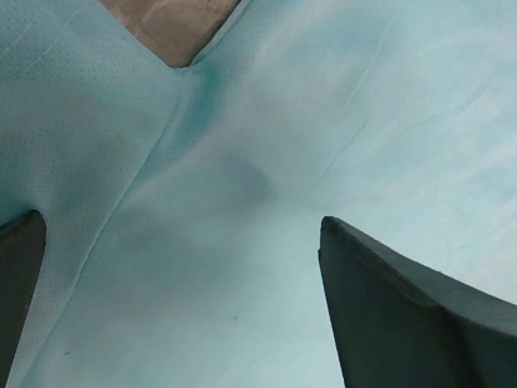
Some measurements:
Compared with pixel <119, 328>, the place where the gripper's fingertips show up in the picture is higher.
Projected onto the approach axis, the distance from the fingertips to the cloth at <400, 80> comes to 70 mm.
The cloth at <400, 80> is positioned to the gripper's right.
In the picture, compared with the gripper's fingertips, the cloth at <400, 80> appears higher.
